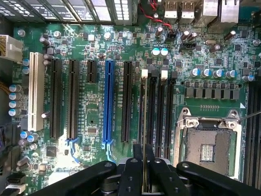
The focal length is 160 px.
From the viewpoint of this photo, the motherboard at column 94, row 118 is 188 millimetres away.
From the viewpoint of this photo, the empty processor socket at column 208, row 151 is 184 millimetres away.
From the viewpoint of this photo, pixel column 197, row 156 is 185 millimetres away.
From the viewpoint of this photo, pixel column 158, row 67 is 184 millimetres away.
